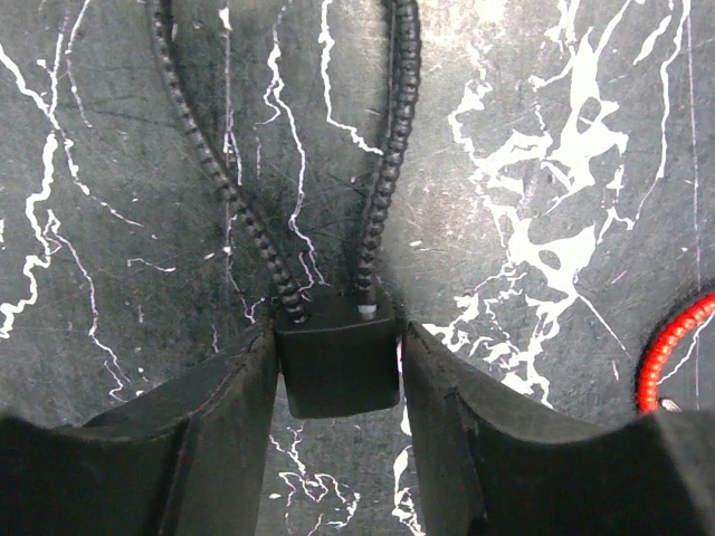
Query: How far are the tips of the gripper jaws from the black padlock?
Result: Approximately 1.3cm.
